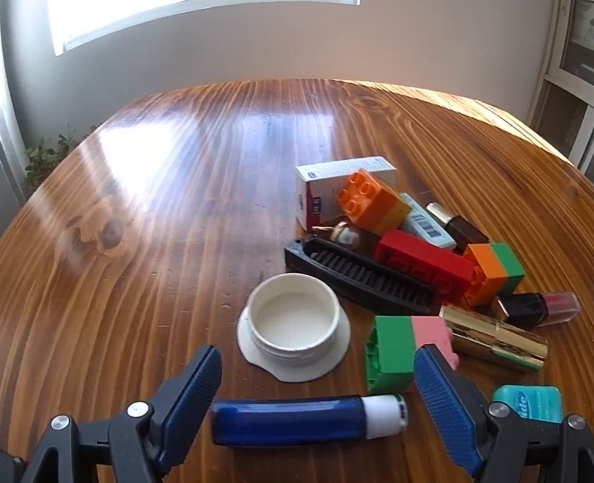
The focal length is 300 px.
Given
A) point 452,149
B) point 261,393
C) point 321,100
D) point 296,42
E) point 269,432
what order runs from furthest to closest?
point 296,42, point 321,100, point 452,149, point 261,393, point 269,432

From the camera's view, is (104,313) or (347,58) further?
(347,58)

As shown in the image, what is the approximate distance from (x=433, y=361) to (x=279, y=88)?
0.60m

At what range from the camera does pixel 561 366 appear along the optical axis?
137 mm

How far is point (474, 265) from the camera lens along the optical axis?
174 millimetres

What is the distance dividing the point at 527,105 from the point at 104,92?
2.02 metres

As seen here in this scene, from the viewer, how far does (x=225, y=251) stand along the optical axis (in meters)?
0.22

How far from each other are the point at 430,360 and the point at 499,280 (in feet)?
0.36

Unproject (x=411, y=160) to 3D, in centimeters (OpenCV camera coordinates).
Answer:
(13.5, -10.0, 33.3)

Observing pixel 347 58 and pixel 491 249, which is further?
pixel 347 58

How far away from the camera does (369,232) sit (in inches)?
8.16

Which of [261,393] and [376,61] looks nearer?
[261,393]

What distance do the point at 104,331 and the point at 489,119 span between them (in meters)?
0.74

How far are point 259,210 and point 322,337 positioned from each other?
0.14 m

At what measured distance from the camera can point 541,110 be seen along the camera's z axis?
105.3cm

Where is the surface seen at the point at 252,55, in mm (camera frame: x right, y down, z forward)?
(-184, -742, 1024)

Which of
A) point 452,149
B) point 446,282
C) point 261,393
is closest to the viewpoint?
point 261,393

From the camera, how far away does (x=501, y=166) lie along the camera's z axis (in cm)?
34.7

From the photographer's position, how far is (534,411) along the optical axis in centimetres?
10.6

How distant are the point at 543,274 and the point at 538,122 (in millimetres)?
1524

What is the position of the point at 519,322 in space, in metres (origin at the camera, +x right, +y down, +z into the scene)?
(0.146, 0.050, 0.153)

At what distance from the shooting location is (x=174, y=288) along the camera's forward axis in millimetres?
197

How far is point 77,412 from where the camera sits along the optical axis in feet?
0.41
